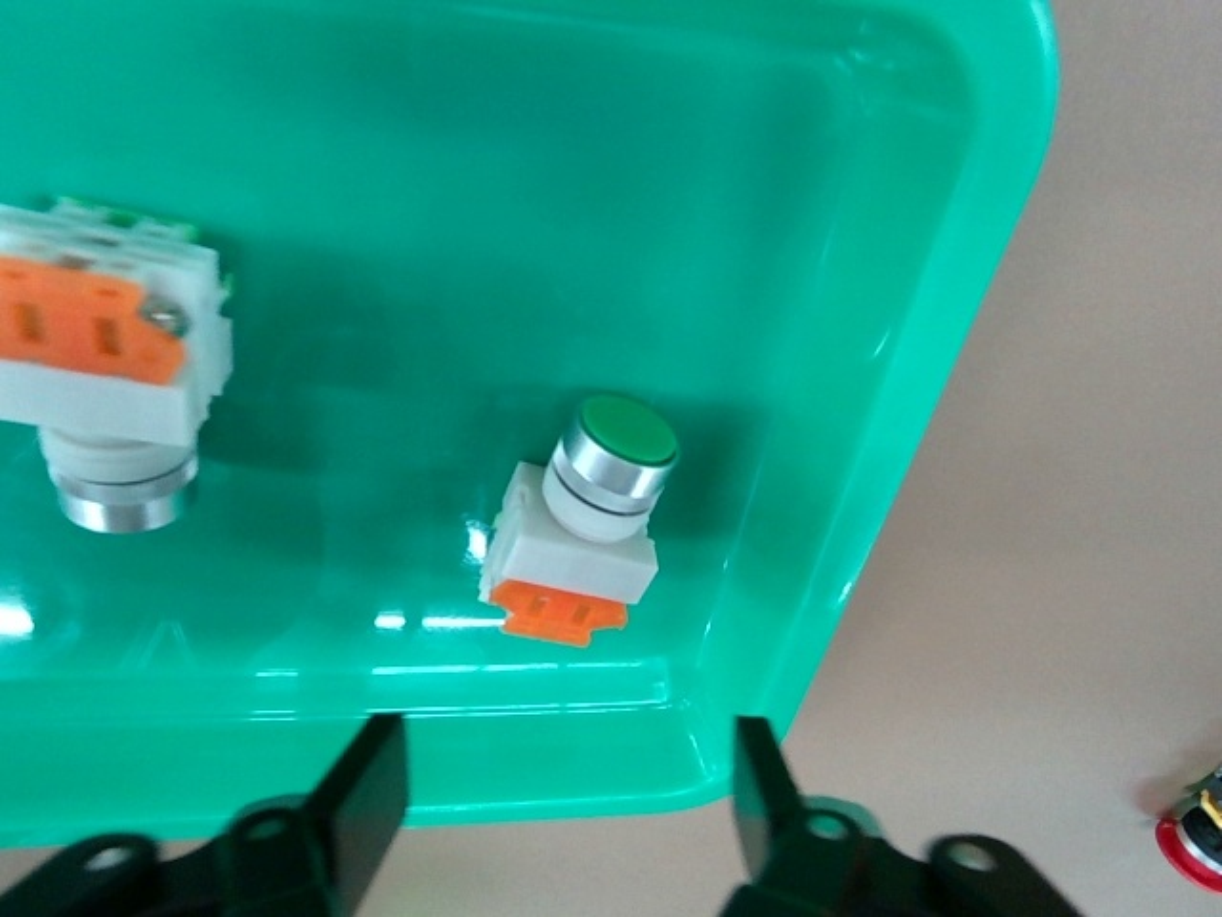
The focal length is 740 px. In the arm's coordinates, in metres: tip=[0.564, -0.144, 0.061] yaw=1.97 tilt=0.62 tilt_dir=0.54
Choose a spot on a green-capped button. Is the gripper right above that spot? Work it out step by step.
Green-capped button: pixel (579, 526)
Where the gripper would land: (561, 617)
Offset right in the image ≈ 0.006 m
Offset up in the image ≈ 0.028 m
Image right, in the arm's axes = (cos(yaw), sin(yaw)) = (cos(1.97), sin(1.97)) = (-0.389, 0.921)
Image up, in the arm's axes = (-sin(yaw), cos(yaw)) = (-0.921, -0.389)
Move = offset right × image right + offset up × image up = 0.006 × (-0.389, 0.921) + 0.028 × (-0.921, -0.389) = (-0.028, -0.005) m
Goal = tip + move = (0.564, -0.144) + (-0.028, -0.005) = (0.536, -0.149) m
Distance to move = √((-0.028)² + (-0.005)²) = 0.028 m
Lined up (within 0.02 m)? 0.028 ≥ 0.02, so no
